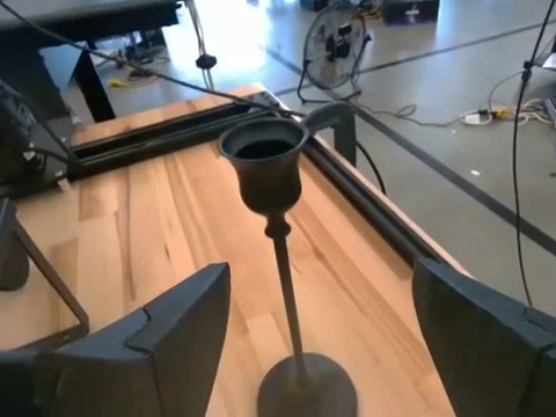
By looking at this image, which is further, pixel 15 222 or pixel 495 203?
pixel 495 203

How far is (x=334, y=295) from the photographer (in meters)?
0.329

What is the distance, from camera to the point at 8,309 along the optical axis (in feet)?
1.196

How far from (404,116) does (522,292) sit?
1364 mm

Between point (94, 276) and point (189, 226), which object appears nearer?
point (94, 276)

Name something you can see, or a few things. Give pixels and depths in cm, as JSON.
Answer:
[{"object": "upright black holder", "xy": [275, 220], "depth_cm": 15.4}]

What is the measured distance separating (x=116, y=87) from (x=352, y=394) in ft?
10.860

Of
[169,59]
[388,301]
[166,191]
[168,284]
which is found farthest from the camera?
[169,59]

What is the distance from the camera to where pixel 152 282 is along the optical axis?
0.368 meters

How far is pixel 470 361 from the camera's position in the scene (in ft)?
0.256

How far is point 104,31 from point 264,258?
0.711 m

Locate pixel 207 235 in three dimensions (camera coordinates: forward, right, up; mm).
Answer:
(411, -76, -29)

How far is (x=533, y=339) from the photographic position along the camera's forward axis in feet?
0.202

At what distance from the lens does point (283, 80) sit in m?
2.949

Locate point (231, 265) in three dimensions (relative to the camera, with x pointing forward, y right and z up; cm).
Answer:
(37.3, -4.6, -5.6)

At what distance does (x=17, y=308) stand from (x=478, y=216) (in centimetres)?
164.3

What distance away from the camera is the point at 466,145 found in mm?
1991

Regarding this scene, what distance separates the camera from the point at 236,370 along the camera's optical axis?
28.8cm
